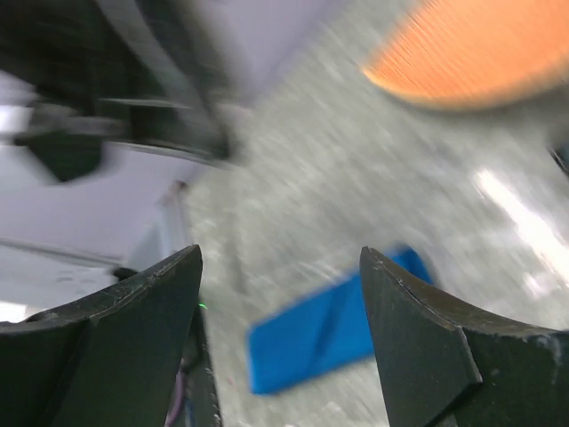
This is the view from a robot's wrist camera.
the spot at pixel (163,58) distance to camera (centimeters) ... 15.3
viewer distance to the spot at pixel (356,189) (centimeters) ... 43.7
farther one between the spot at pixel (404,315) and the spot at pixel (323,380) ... spot at pixel (323,380)
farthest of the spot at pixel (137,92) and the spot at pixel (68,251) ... spot at pixel (68,251)
